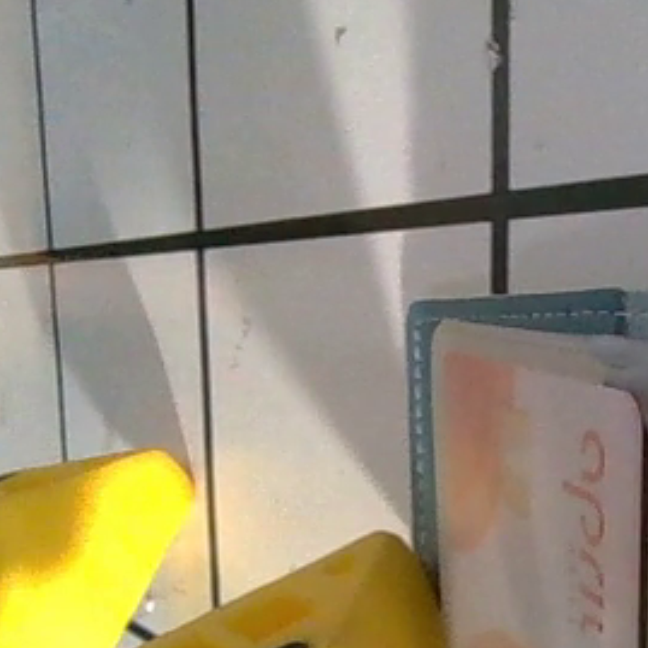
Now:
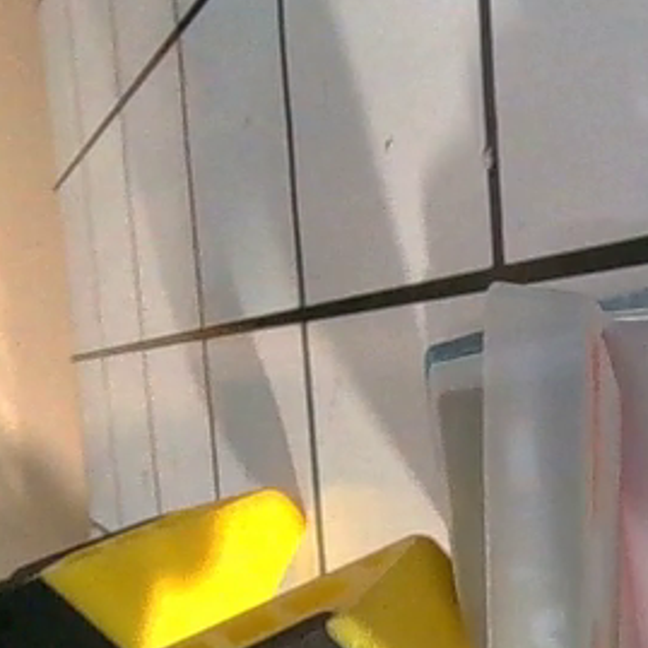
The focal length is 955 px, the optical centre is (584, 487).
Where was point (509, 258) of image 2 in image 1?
[517, 183]
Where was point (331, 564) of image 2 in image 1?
[226, 542]
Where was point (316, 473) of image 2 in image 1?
[210, 430]
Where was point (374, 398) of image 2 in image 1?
[299, 345]
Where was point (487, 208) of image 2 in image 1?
[487, 118]
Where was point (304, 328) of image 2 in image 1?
[201, 256]
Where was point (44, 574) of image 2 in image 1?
out of view
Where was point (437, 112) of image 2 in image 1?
out of view
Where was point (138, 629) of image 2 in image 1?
out of view
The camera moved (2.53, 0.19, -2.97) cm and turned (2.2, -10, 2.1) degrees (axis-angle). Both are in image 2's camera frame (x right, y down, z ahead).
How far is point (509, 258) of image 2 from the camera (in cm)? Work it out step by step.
Match in image 1: (517, 183)
Lens distortion: small
Corrected for the turn = (517, 183) rotated by (-2.2, 10, -2.1) degrees = (674, 222)
Disparity in x = 674 - 509 = 165 px
Pixels from centre = 674 - 584 = 90 px
Depth = (focal length * move right - pixels from centre * move ahead) / disparity = (955 * 2.53 - 90 * (-2.97)) / 165 = (2416.15 - (-267.3)) / 165 = 2683.45 / 165 = 16.3 cm
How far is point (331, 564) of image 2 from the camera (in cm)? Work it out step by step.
Match in image 1: (226, 542)
Lens distortion: small
Corrected for the turn = (226, 542) rotated by (-2.2, 10, -2.1) degrees = (408, 585)
Disparity in x = 408 - 331 = 77 px
Pixels from centre = 408 - 584 = -176 px
Depth = (focal length * move right - pixels from centre * move ahead) / disparity = (955 * 2.53 - (-176) * (-2.97)) / 77 = (2416.15 - 522.72) / 77 = 1893.43 / 77 = 24.6 cm
